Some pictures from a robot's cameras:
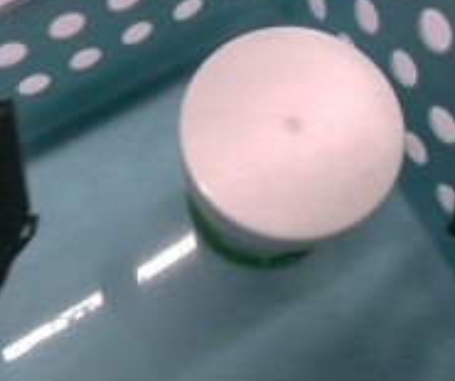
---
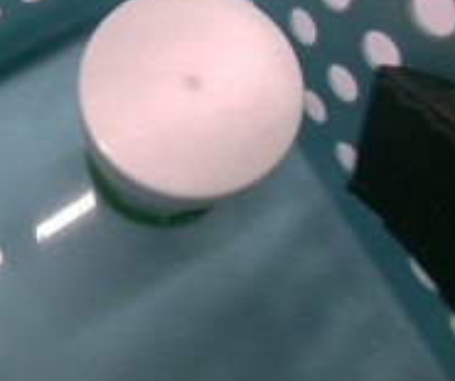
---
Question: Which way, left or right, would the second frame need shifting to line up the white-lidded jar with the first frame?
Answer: right

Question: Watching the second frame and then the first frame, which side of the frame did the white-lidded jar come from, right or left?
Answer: left

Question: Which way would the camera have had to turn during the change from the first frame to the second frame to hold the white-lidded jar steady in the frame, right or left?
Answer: left

